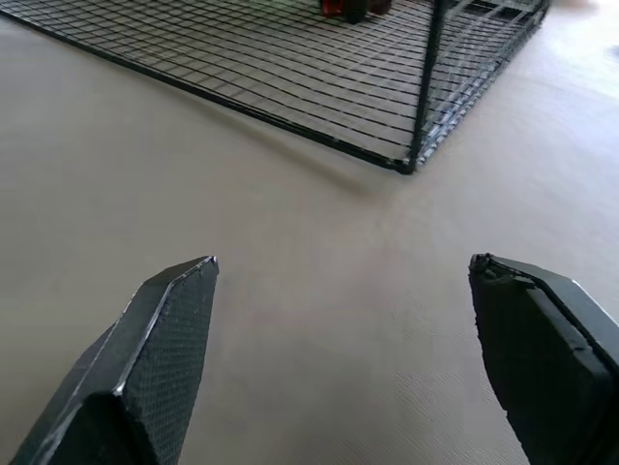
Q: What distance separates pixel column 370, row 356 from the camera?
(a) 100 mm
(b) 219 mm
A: (a)
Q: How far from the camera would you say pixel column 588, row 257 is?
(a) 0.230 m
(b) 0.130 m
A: (b)
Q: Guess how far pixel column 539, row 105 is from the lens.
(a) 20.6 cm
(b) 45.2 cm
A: (a)
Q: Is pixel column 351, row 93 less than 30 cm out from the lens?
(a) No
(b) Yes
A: (b)
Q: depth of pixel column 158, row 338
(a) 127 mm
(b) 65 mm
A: (b)
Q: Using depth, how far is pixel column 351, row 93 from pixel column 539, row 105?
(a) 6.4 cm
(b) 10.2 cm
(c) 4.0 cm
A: (b)
